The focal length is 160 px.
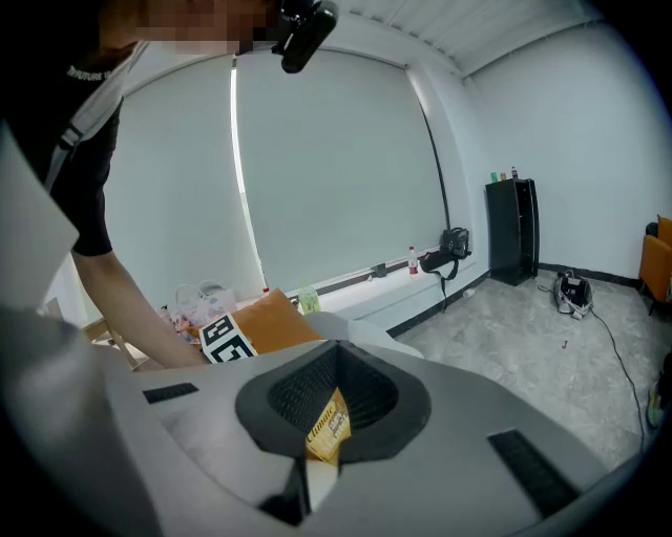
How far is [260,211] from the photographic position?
0.849 m

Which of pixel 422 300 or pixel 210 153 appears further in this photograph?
pixel 422 300

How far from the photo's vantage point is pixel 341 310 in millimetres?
857

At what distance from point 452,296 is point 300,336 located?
132.4 centimetres

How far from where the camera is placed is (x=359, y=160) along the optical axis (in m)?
1.012

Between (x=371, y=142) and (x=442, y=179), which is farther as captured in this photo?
(x=442, y=179)

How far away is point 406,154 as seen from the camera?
3.754 ft

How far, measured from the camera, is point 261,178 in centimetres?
82.3

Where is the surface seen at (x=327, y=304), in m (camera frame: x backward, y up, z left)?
(-0.937, -0.249, 0.062)

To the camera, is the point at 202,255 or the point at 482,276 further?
the point at 482,276

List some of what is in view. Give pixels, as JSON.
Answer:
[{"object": "book", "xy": [328, 430]}]

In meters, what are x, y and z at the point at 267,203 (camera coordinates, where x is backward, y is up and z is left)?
(-0.855, 0.346, 0.409)

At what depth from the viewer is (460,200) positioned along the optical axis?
124.1 cm

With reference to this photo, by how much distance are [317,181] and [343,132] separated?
17.56 inches

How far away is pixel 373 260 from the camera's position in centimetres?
115.2

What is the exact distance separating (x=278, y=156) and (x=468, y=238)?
1.720m

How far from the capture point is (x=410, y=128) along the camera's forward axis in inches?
44.38

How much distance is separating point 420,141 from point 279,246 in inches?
61.59
